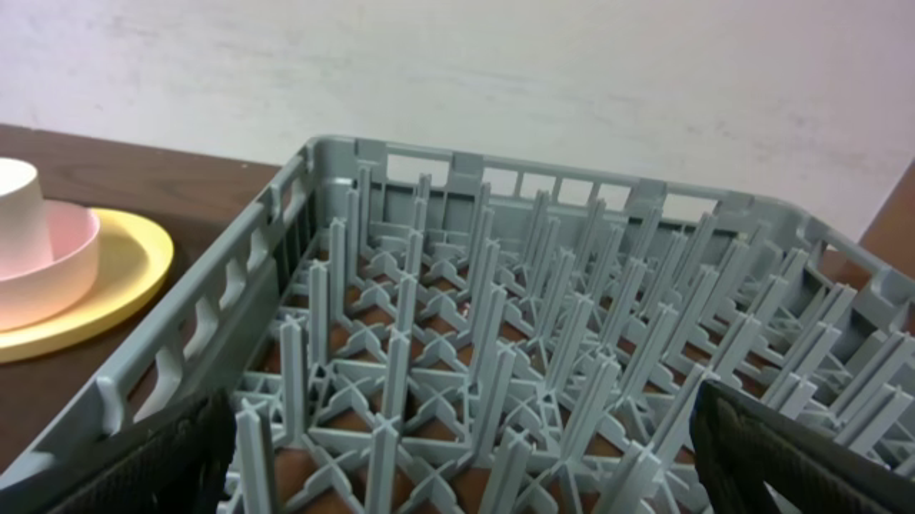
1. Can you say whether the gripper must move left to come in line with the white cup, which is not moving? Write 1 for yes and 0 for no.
1
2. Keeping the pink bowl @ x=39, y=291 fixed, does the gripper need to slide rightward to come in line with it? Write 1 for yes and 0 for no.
0
